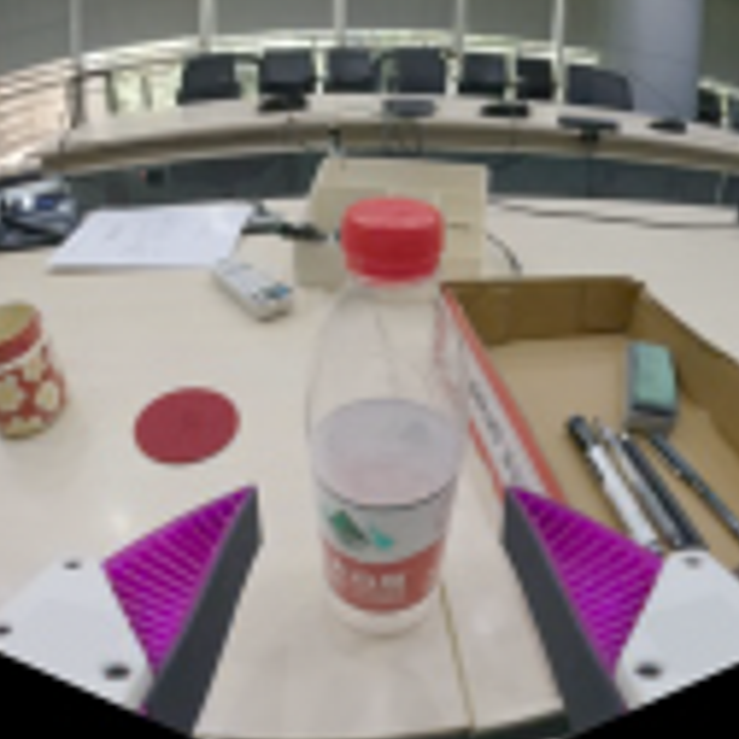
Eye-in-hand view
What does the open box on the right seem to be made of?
Brown cardboard
How far into the scene is the point at x=460, y=231, counting from the camera in mm? Reply in plain English.
The point at x=460, y=231 has a depth from the camera of 565 millimeters.
So how far away from us is the flat red disc at x=184, y=425 in this picture in mm? Reply in plain English.
Measured from the camera, the flat red disc at x=184, y=425 is 401 millimeters away.
Distance of the spot at pixel x=14, y=266 from camera < 440 millimeters?
no
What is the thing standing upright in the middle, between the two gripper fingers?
It is a clear plastic bottle with a red cap, partly filled with liquid.
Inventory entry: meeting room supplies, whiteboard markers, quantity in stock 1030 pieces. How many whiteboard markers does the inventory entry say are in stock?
1030 pieces
Compute the depth of the patterned cup at x=14, y=366 in camera coordinates. (in mm) Reply in plain English.
From where the picture was taken, the patterned cup at x=14, y=366 is about 336 millimeters away.
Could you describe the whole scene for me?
A gripper with purple ridged fingers is positioned around an item on a pale table in what looks like a meeting room. Around it are a patterned cup, a red disc, some paper and an open box holding pens. Behind them is another long table with a row of dark chairs.
